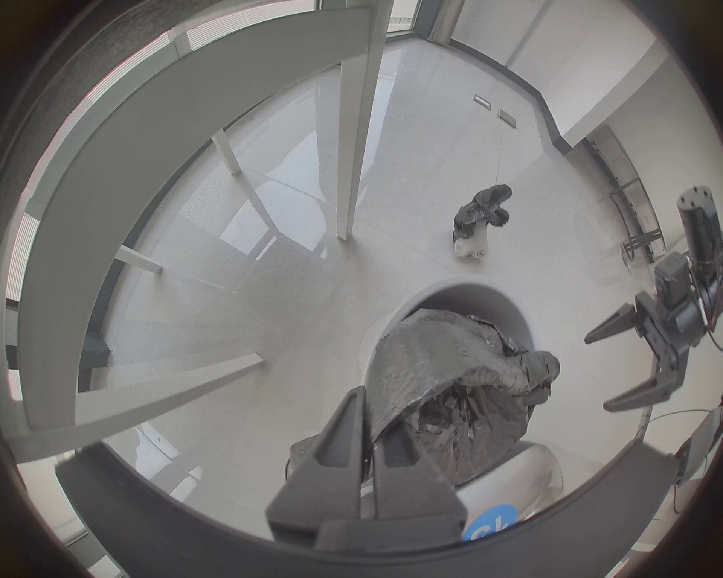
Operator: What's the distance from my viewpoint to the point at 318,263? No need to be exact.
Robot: 41 cm
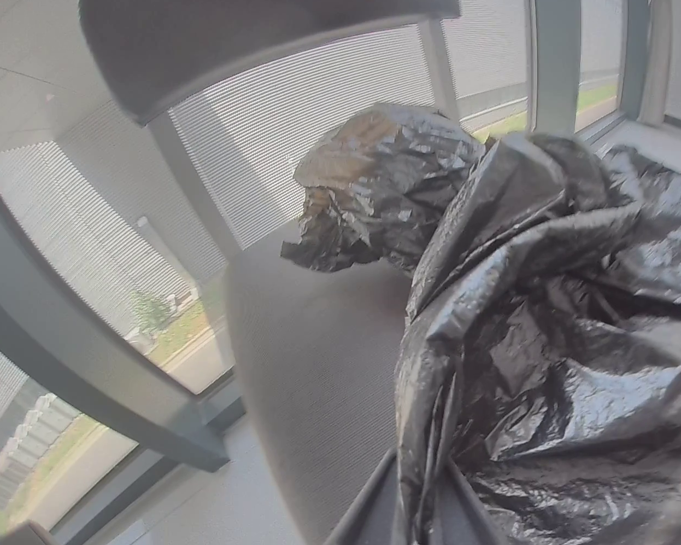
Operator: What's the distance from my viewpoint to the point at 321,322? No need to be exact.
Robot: 18 cm
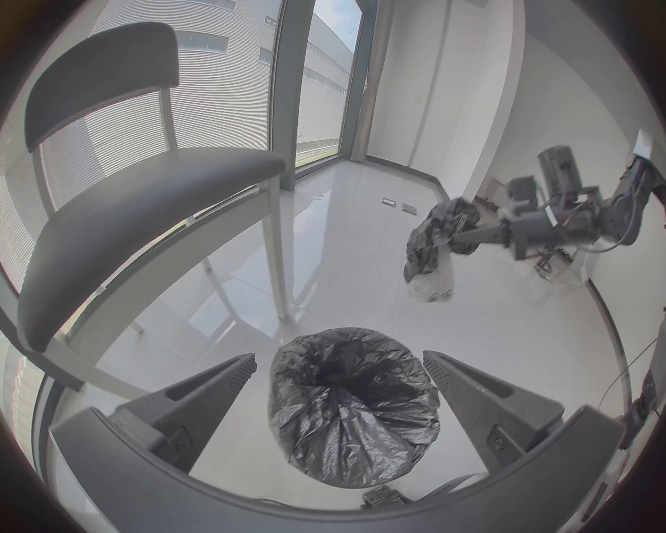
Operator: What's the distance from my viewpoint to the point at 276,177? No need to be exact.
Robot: 25 cm
